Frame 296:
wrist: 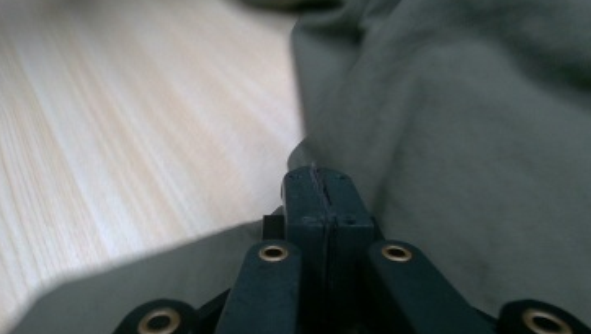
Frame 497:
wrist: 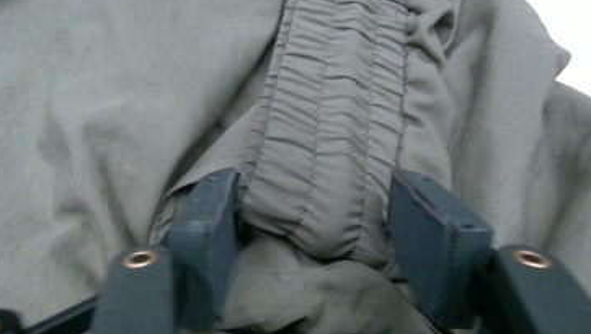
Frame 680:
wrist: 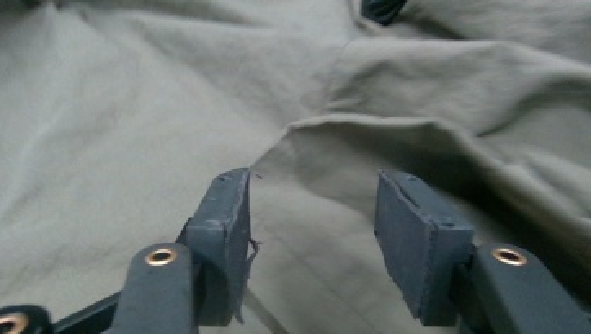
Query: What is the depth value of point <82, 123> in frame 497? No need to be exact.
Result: roughly 0.11 m
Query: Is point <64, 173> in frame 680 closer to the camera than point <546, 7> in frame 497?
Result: yes
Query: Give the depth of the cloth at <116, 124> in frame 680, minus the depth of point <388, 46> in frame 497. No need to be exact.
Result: 0.06 m
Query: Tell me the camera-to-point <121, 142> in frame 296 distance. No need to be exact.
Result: roughly 0.16 m
